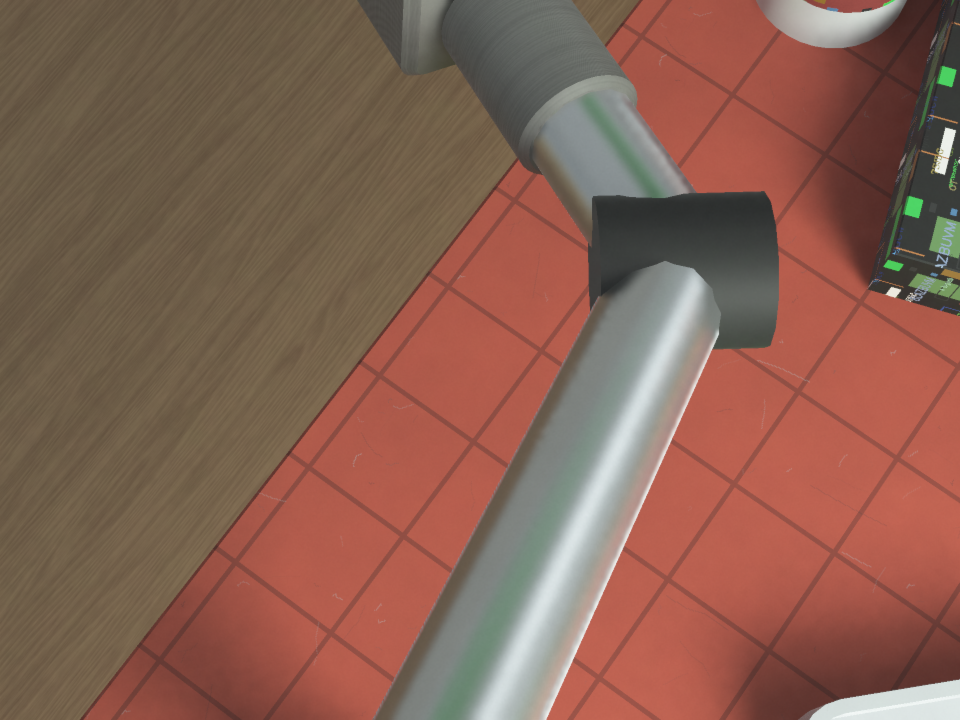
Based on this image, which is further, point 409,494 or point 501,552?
point 409,494

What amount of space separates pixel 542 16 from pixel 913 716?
0.402 m

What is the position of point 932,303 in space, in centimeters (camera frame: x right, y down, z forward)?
(23.4, -2.9, 84.7)

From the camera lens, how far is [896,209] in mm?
837

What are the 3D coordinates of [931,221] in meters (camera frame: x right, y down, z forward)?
(0.222, -0.068, 0.808)

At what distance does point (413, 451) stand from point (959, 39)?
13.71 inches

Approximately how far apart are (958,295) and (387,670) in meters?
0.342

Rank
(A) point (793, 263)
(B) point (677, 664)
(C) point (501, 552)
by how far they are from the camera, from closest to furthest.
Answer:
1. (C) point (501, 552)
2. (B) point (677, 664)
3. (A) point (793, 263)

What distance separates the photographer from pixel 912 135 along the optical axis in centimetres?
86.1

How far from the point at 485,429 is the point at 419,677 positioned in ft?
1.343

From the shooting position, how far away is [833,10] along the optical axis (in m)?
0.857

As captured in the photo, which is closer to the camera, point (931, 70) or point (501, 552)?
point (501, 552)

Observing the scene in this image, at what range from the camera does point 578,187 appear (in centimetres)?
57.2

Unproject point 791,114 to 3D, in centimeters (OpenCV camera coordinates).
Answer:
(16.8, -13.2, 88.5)

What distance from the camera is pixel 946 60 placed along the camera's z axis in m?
0.833

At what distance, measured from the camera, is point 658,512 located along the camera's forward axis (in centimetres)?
82.3

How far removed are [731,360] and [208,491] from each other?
0.868m

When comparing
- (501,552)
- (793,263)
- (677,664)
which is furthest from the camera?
(793,263)

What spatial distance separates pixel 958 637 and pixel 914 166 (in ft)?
0.768

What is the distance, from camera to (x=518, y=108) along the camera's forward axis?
588mm

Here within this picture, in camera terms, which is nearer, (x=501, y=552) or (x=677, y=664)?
(x=501, y=552)

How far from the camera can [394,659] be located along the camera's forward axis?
80.3 centimetres

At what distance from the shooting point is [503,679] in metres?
0.429
